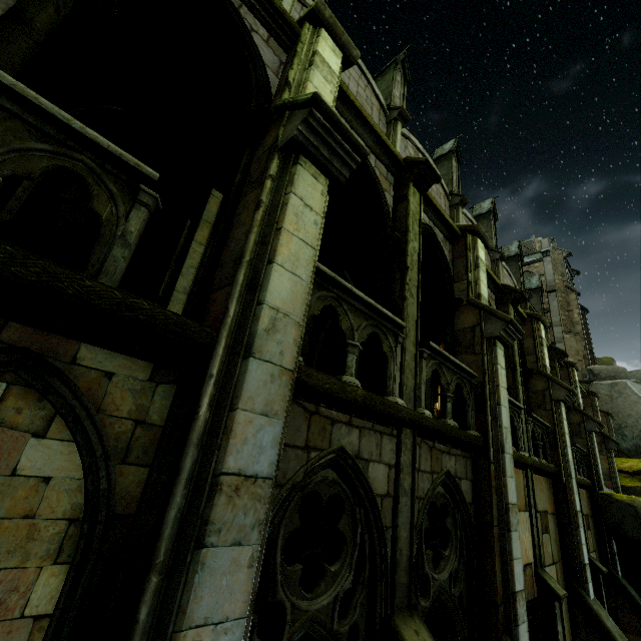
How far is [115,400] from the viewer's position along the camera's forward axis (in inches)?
94.0

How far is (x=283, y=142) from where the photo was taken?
353 centimetres

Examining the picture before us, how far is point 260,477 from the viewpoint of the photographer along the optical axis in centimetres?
249

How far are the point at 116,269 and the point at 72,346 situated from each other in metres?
0.70

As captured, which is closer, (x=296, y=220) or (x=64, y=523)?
(x=64, y=523)

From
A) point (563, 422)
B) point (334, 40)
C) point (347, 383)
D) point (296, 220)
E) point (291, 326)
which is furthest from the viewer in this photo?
point (563, 422)

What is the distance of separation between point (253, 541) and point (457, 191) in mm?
20141

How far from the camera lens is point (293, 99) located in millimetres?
3672

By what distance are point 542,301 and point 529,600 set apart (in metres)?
29.1

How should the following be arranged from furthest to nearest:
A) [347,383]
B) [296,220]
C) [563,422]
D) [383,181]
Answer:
[563,422]
[383,181]
[347,383]
[296,220]

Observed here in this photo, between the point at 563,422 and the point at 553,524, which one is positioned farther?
the point at 563,422

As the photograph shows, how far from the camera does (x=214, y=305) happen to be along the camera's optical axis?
318 centimetres

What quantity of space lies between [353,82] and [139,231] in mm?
13201

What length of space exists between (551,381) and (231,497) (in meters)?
12.4

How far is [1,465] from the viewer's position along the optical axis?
6.32 feet

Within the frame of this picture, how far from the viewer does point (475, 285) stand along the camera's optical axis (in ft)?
26.4

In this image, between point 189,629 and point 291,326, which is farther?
point 291,326

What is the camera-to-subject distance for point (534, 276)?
3083cm

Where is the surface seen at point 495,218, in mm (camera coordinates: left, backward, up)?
(-12551, -23016, 7300)

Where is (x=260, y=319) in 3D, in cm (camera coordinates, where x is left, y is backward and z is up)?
(52, -277, 0)

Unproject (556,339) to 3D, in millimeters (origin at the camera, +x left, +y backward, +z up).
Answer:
(-21963, -29844, -1725)

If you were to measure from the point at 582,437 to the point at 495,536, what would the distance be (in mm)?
12634

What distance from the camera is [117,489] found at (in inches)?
90.4
